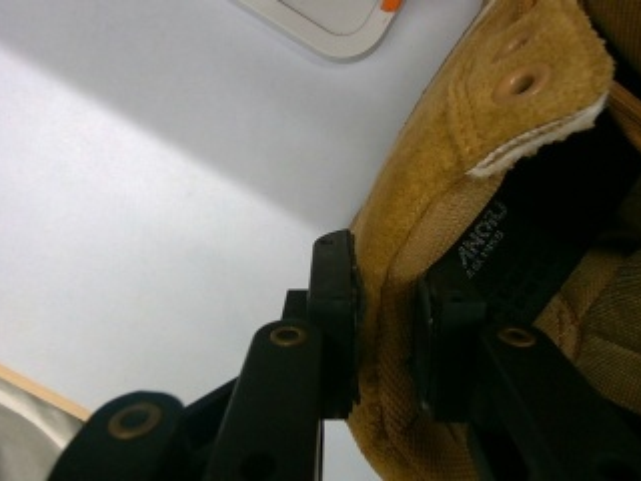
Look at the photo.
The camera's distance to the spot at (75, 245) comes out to 23.6 cm.
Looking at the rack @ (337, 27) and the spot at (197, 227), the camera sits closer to the rack @ (337, 27).
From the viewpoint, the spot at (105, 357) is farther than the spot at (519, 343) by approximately 17.8 cm.
